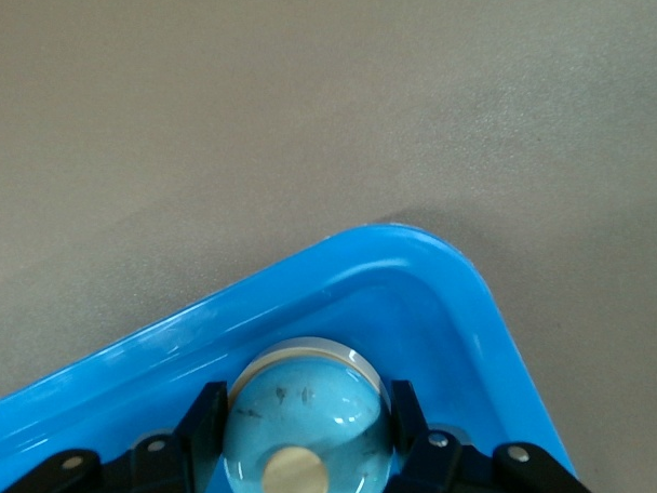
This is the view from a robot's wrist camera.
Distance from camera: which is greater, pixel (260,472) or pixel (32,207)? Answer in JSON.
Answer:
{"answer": "pixel (32,207)"}
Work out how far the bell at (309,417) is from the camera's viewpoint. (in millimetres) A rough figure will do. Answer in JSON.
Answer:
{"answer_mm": 127}
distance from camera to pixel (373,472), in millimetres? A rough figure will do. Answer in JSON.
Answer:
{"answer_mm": 129}
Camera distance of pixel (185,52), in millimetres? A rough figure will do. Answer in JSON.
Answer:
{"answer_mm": 165}
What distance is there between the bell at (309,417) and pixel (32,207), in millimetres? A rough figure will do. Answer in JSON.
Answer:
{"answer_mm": 145}
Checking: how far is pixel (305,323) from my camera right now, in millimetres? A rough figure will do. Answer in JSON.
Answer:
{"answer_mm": 166}
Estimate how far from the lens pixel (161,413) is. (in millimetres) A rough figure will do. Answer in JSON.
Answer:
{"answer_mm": 174}
